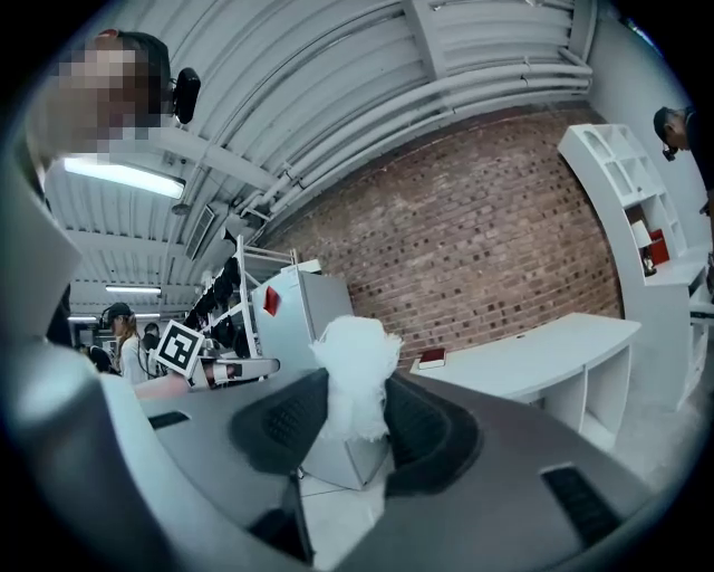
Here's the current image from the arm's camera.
**Question:** farther from camera: the spot at <331, 238> or the spot at <259, 234>?
**Answer:** spot at <259, 234>

**Question:** For this image, is the camera closer to the spot at <456, 266> or not, when compared with the spot at <385, 270>? True or false?
**Answer:** true

**Question:** Estimate how far from the lens the spot at <465, 264> is. In millimeters, please. No need to be exact. Number only.
**Answer:** 1048

**Question:** Need depth of the spot at <501, 332> from the camera. In millimeters, please. No need to be exact. Number only.
**Answer:** 915

**Question:** What is the depth value of the spot at <442, 297> (millimeters)? No need to be exact. Number only.
**Answer:** 1112

